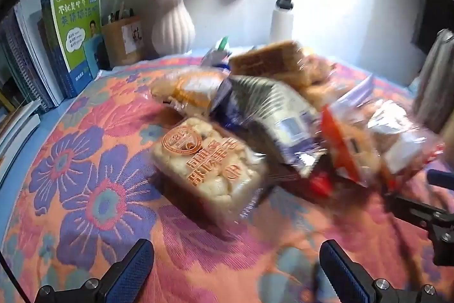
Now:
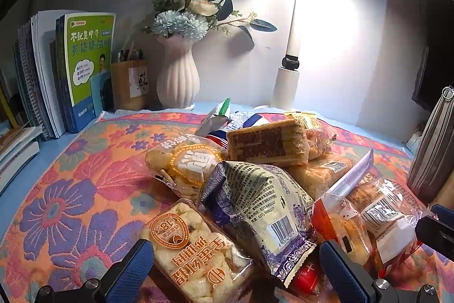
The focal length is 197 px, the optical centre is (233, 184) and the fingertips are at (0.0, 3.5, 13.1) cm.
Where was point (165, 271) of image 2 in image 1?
[179, 178]
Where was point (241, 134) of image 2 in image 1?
[243, 57]
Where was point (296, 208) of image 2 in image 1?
[303, 114]
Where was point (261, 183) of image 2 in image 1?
[267, 89]
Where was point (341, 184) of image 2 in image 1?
[344, 100]
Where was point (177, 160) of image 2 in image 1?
[183, 85]
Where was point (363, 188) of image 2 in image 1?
[366, 109]
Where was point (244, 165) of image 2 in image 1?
[249, 78]
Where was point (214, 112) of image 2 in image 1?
[213, 48]
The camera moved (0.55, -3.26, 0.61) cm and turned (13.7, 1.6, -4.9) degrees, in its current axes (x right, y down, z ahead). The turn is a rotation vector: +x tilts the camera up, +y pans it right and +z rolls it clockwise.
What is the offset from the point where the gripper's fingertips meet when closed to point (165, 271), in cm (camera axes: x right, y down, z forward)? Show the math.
Same point in image 1: (179, 178)
Lens distortion: too large to triangulate
Estimated depth ≈ 10.7 cm
Right of the camera ≈ -4.2 cm
Down from the camera ≈ 5.3 cm
From the fingertips = (right, down, depth) − fingertips = (-4.2, 5.3, 10.7) − (0.0, 3.5, 13.1) = (-4.2, 1.8, -2.4) cm
Between the fingers? maybe
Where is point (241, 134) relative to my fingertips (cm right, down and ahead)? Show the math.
Same point in image 1: (243, 57)
Lens distortion: too large to triangulate
Estimated depth ≈ 18.2 cm
Right of the camera = (x − centre x) × depth ÷ focal length = (241 − 233) × 18.2 ÷ 197 = 0.7 cm
Down from the camera = (y − centre y) × depth ÷ focal length = (134 − 184) × 18.2 ÷ 197 = -4.6 cm
From the fingertips = (right, down, depth) − fingertips = (0.7, -4.6, 18.2) − (0.0, 3.5, 13.1) = (0.7, -8.1, 5.1) cm
Between the fingers? no
